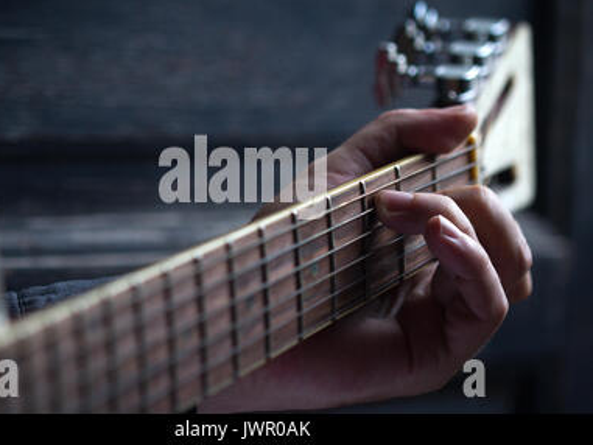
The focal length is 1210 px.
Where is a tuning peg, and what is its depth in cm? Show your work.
Position in the image: (388, 72)
Edge pixels: (383, 105), (391, 42)
Span in pixels = √((391 − 383)² + (105 − 42)²) = 64 px
Real span ≈ 2.6 cm
Depth = focal length × real span ÷ span in pixels = 1210 × 2.6 ÷ 64 = 49.2 cm
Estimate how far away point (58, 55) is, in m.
0.55
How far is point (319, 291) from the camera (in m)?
0.41
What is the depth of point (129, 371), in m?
0.36
